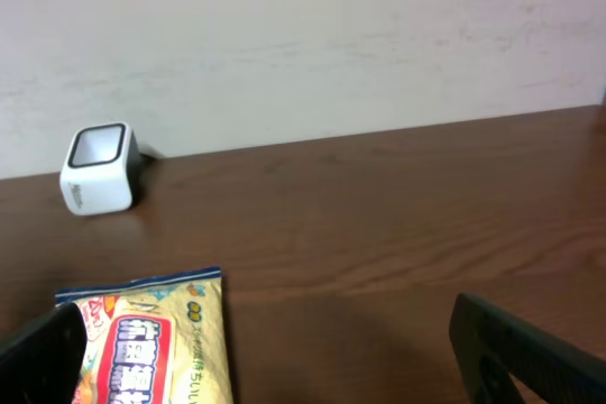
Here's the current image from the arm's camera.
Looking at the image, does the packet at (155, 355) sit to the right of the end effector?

no

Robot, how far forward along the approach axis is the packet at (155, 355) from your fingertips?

around 9.9cm

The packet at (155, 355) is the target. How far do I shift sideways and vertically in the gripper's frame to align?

6.8cm left, 11.7cm down

